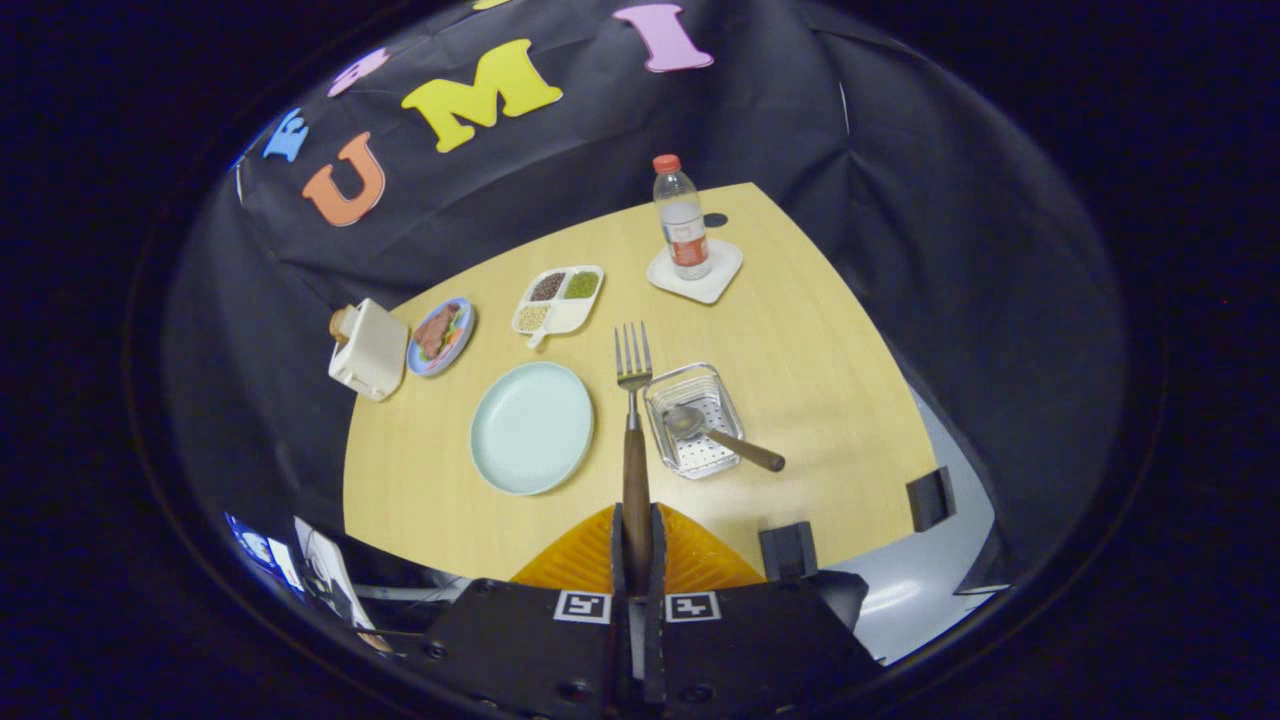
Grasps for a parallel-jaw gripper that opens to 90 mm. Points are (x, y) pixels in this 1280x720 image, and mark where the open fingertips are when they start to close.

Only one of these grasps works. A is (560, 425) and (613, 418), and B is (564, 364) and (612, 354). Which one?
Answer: A

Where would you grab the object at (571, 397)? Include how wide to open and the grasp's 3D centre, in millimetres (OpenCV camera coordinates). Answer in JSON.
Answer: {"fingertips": [[562, 420], [608, 425]], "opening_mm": 68, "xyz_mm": [-82, 81, 400]}

